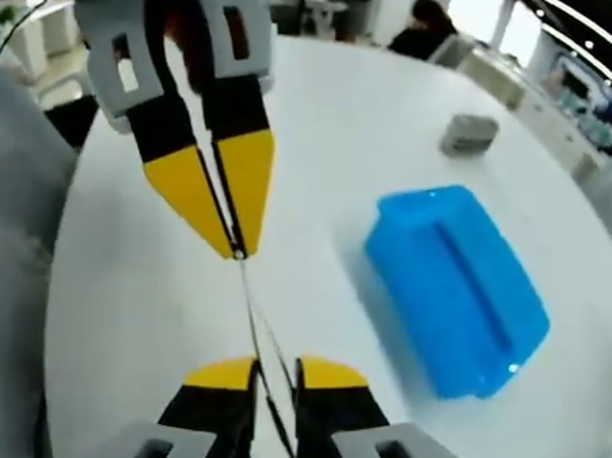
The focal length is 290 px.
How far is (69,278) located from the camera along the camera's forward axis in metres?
0.17

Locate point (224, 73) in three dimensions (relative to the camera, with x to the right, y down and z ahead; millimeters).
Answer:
(-29, -57, 92)

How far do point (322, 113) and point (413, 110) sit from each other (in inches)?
8.13

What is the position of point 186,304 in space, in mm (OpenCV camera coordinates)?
(-83, 54, 187)

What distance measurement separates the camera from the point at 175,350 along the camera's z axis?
0.17 meters

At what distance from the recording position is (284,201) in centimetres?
26.8

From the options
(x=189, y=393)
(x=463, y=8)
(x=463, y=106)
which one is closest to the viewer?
(x=189, y=393)

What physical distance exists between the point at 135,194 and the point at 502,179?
1.762 feet

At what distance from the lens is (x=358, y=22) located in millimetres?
2010

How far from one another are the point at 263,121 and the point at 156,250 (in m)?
0.16

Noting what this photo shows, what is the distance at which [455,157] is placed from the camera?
1.328 feet

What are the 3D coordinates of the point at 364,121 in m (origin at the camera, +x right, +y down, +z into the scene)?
(0.090, -0.159, 0.403)

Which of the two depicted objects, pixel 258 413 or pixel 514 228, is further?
pixel 514 228

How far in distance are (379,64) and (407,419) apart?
74.2cm

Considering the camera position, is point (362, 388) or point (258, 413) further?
point (258, 413)

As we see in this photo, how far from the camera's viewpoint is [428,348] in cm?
19.0

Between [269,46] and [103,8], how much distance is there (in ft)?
0.23

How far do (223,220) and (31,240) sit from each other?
0.22 meters

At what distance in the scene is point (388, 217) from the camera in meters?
0.21

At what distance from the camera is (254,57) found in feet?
0.31

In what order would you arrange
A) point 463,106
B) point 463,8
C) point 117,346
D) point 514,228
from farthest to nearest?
point 463,8
point 463,106
point 514,228
point 117,346

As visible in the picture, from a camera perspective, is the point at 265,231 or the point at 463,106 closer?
the point at 265,231

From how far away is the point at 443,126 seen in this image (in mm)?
473
